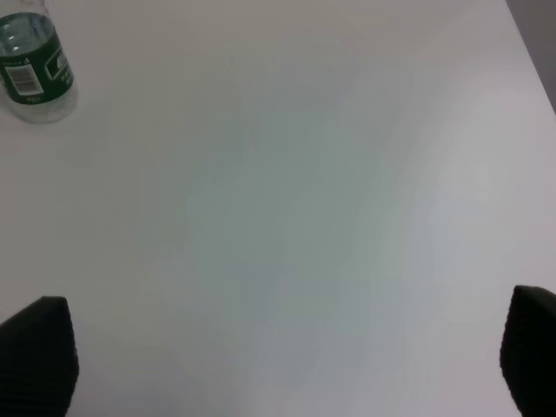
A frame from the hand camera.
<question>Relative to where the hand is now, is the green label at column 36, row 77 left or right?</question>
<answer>left</answer>
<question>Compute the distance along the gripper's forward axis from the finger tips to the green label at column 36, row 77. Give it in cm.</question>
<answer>approximately 29.4 cm</answer>
